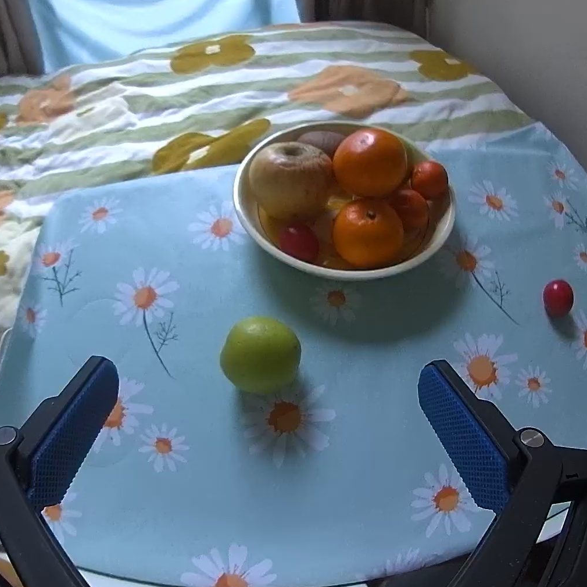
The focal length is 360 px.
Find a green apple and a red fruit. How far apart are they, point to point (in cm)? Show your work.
Green apple: pixel (261, 354), depth ~ 21.0 cm
Red fruit: pixel (558, 292), depth ~ 23.2 cm
Offset across the image ~ 25.4 cm
Depth offset = 23.2 - 21.0 = 2.2 cm
Straight-line distance = sqrt(offset across the image**2 + depth offset**2) = sqrt(25.4**2 + 2.2**2) = 25.5 cm
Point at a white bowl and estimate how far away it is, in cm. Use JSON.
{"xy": [445, 207], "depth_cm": 28.7}
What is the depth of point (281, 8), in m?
1.29
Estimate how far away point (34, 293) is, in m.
0.29
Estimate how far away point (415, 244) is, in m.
0.29
